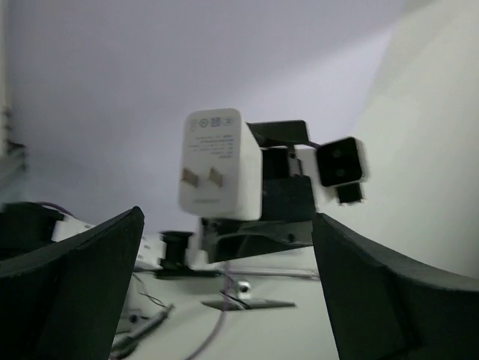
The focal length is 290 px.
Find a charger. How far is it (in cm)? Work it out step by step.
Location: (221, 159)
Opposite edges: (219, 218), (222, 108)
Size in pixels = √((222 - 219)² + (218 - 108)²) = 110 px
Physical size ≈ 5.8 cm
Distance from the camera = focal length · physical size / size in pixels = 290 · 5.8 / 110 = 15.3 cm
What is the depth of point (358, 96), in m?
0.803
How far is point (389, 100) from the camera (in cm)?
82.8
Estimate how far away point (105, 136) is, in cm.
71.0
